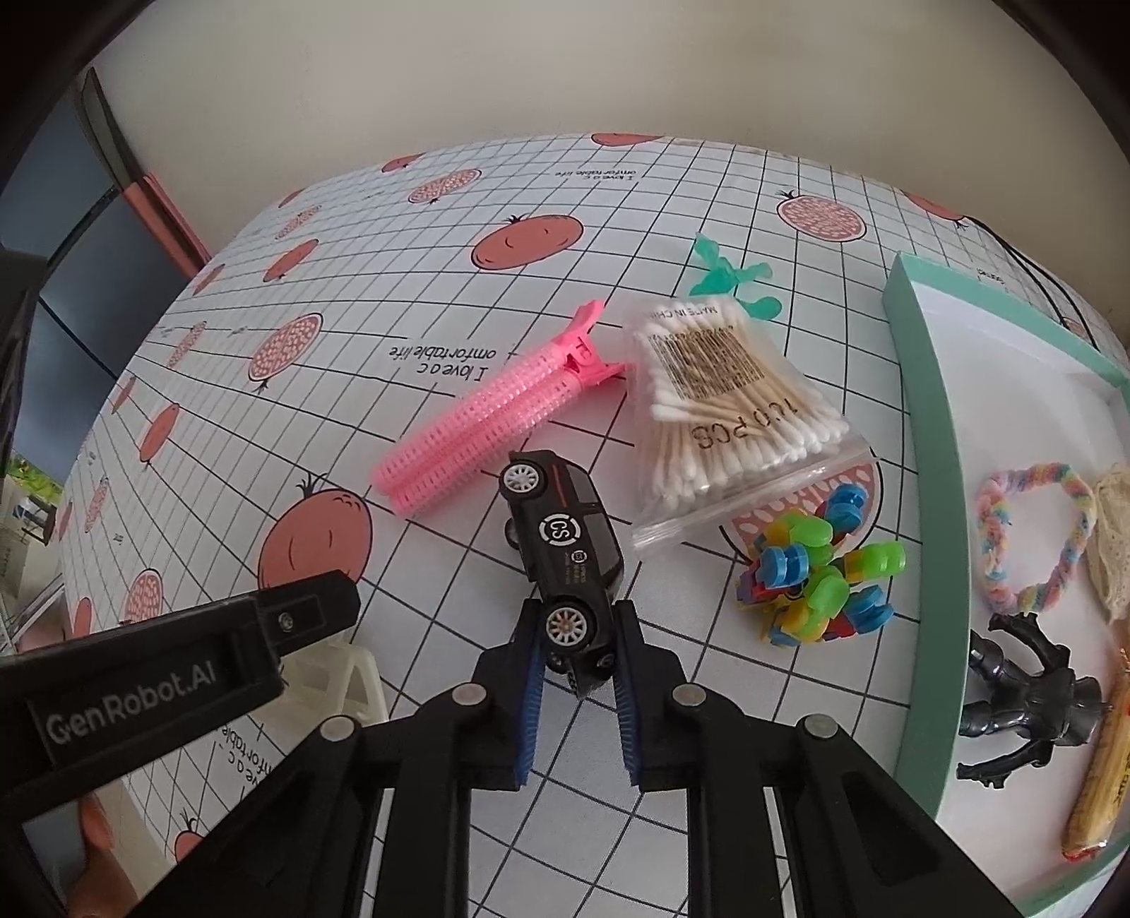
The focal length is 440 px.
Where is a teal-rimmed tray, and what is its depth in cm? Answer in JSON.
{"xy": [926, 452], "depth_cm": 12.4}
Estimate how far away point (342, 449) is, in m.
0.187
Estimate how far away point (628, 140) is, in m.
0.299
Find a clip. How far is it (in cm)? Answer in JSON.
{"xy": [350, 678], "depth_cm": 12.4}
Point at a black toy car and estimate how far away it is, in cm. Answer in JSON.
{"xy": [566, 537], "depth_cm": 11.8}
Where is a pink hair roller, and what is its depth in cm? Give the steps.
Pixel: (488, 417)
Edges: (388, 500), (593, 346)
Span in the image = √((593 − 388)² + (500 − 346)²) = 256 px
True span ≈ 9.2 cm
Distance from the camera = focal length × true span ÷ span in the image = 440 × 9.2 ÷ 256 = 15.8 cm
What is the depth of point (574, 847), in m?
0.103
